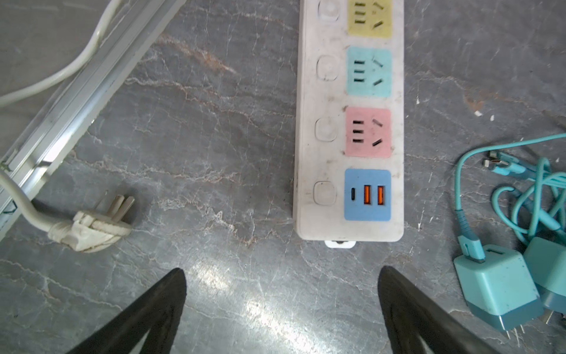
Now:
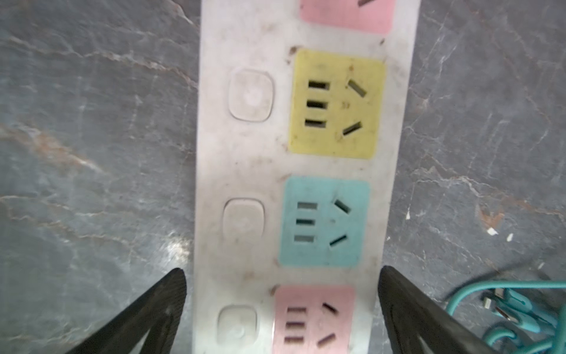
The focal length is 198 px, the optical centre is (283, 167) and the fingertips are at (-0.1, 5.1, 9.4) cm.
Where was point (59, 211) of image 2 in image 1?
[212, 96]
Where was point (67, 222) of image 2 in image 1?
[215, 102]
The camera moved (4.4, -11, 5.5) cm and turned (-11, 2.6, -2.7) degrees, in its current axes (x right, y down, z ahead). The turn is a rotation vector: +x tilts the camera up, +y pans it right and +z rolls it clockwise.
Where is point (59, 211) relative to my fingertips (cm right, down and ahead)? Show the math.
Same point in image 1: (212, 96)
Lens distortion: small
Without the rotation = (212, 96) rotated by (11, -2.6, 2.7) degrees = (199, 43)
Parallax in y = 43 − 211 = -168 px
Pixels from centre = 43 − 167 = -124 px
Depth = (focal length × move down − pixels from centre × move ahead) / parallax = (198 × (-11) − (-124) × 5.5) / (-168) = (-2178 − (-682)) / (-168) = -1496 / (-168) = 8.9 cm
Right of the camera = (x − centre x) × depth / focal length = (59 − 283) × 8.9 / 198 = -10.1 cm
Down from the camera = (y − centre y) × depth / focal length = (211 − 167) × 8.9 / 198 = 2.0 cm
From the fingertips = (right, down, depth) − fingertips = (-10.1, 2.0, 8.9) − (-0.1, 5.1, 9.4) = (-10.0, -3.1, -0.5) cm
Would closing now pinch that exact spot? no
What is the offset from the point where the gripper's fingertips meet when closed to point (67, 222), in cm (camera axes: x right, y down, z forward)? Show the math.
Same point in image 1: (215, 102)
Lens distortion: small
Without the rotation = (215, 102) rotated by (11, -2.6, 2.7) degrees = (202, 51)
Parallax in y = 51 − 222 = -171 px
Pixels from centre = 51 − 167 = -116 px
Depth = (focal length × move down − pixels from centre × move ahead) / parallax = (198 × (-11) − (-116) × 5.5) / (-171) = (-2178 − (-638)) / (-171) = -1540 / (-171) = 9.0 cm
Right of the camera = (x − centre x) × depth / focal length = (67 − 283) × 9.0 / 198 = -9.8 cm
Down from the camera = (y − centre y) × depth / focal length = (222 − 167) × 9.0 / 198 = 2.5 cm
From the fingertips = (right, down, depth) − fingertips = (-9.8, 2.5, 9.0) − (-0.1, 5.1, 9.4) = (-9.7, -2.6, -0.4) cm
Would closing now pinch that exact spot? no
